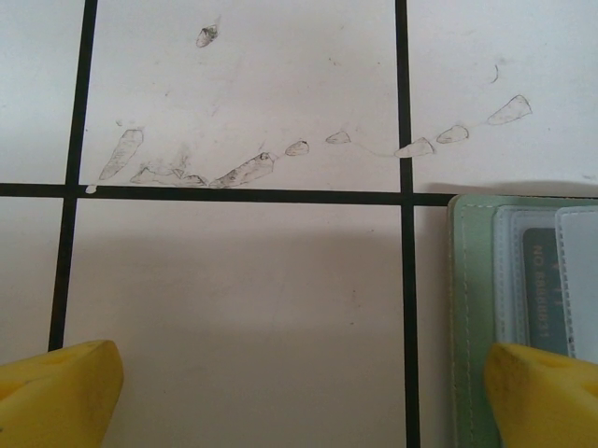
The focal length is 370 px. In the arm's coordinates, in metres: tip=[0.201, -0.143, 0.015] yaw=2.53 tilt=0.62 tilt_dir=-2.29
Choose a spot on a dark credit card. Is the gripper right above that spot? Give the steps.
Dark credit card: at (540, 259)
Where the gripper would land: (299, 353)
Offset right in the image ≈ 0.066 m
Offset up in the image ≈ 0.026 m
Image right, in the arm's axes = (cos(yaw), sin(yaw)) = (cos(2.53), sin(2.53)) = (-0.819, 0.574)
Image up, in the arm's axes = (-sin(yaw), cos(yaw)) = (-0.574, -0.819)
Move = offset right · image right + offset up · image up = 0.066 · (-0.819, 0.574) + 0.026 · (-0.574, -0.819) = (-0.069, 0.017) m
Target = tip + move = (0.201, -0.143) + (-0.069, 0.017) = (0.132, -0.126) m
Length of the move = √((-0.069)² + 0.017²) = 0.071 m
Lined up (within 0.02 m)? 0.071 ≥ 0.02, so no
